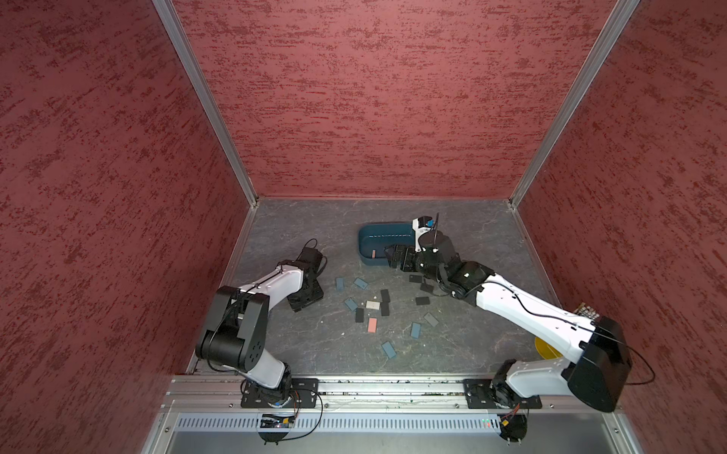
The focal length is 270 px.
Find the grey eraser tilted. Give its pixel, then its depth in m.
(428, 317), 0.891 m
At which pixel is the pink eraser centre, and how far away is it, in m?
(372, 322), 0.881 m
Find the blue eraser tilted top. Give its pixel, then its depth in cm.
(360, 282), 96.9 cm
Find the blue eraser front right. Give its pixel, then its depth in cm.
(416, 328), 86.6 cm
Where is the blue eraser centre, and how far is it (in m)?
(351, 304), 0.917 m
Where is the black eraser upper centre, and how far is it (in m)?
(384, 293), 0.948 m
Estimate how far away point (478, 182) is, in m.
1.187
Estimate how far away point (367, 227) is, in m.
1.045
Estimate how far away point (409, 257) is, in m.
0.694
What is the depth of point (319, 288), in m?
0.856
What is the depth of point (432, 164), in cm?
110.9
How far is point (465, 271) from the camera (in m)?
0.570
